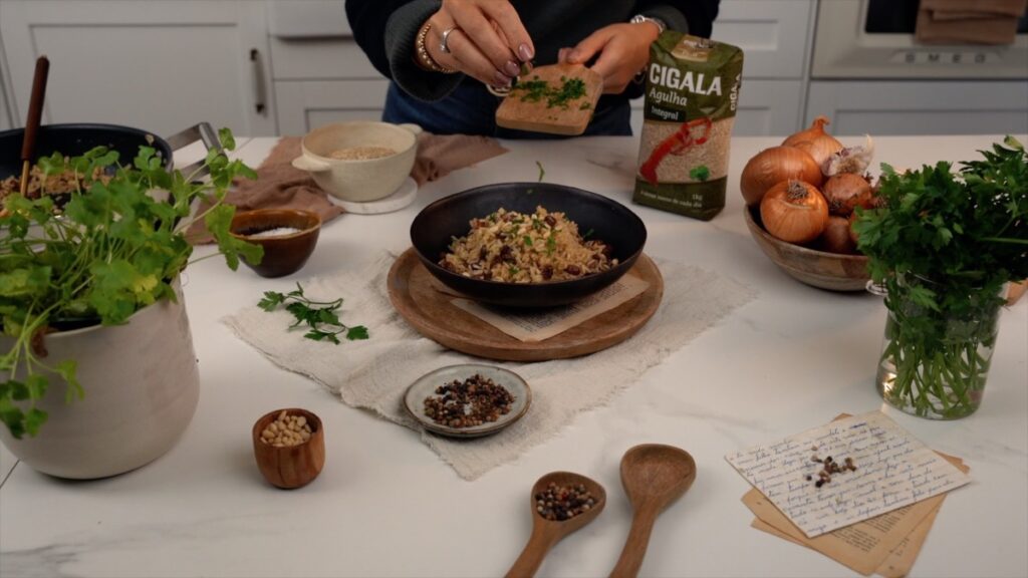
Identify the larger of the round wooden tray and the rice package. -> The round wooden tray is the bigger object.
Looking at the picture, what's the actual width of the rice package in m? -> Close to 0.10 m.
Tell me which is bigger: the handwritten recipe paper at pixel (848, 490) or the black ceramic bowl at pixel (525, 202). -> I think the black ceramic bowl.
Of the two, the handwritten recipe paper at pixel (848, 490) and the black ceramic bowl at pixel (525, 202), which one is farther back? -> That's the black ceramic bowl.
